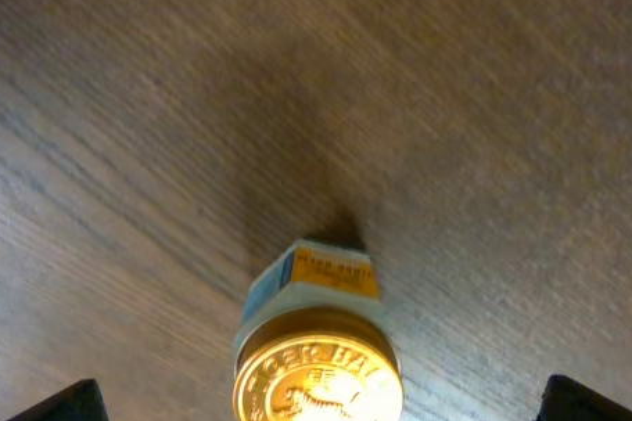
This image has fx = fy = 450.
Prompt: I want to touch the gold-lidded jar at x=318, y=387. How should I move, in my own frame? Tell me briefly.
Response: Estimate: 0.1 cm left, 0.1 cm up and 0.4 cm forward.

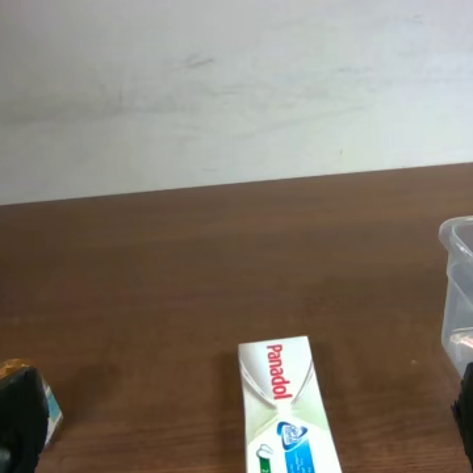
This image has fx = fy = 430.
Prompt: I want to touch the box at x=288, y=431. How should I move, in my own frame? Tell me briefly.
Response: Estimate: 1.9 cm right, 13.0 cm down and 9.6 cm forward.

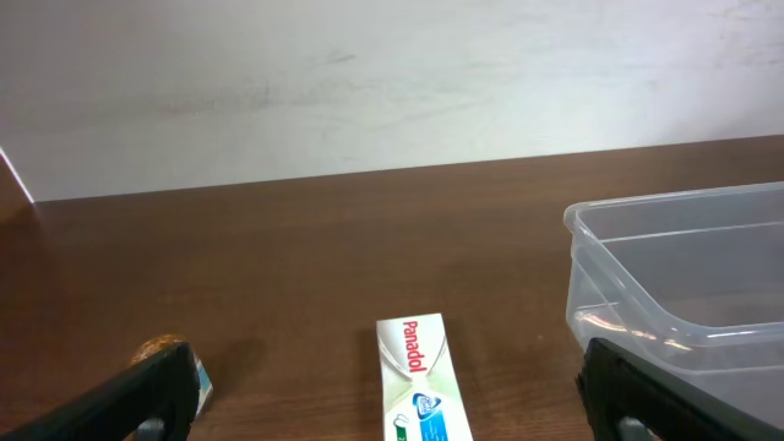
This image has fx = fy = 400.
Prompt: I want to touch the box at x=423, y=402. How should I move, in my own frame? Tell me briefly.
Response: Estimate: 1.9 cm right, 13.1 cm down and 9.6 cm forward.

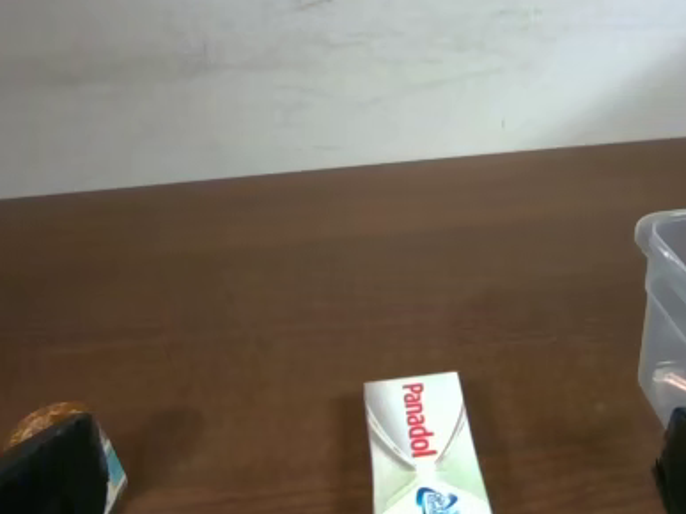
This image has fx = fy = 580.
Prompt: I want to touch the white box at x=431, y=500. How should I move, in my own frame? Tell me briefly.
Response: Estimate: 1.9 cm right, 13.2 cm down and 9.7 cm forward.

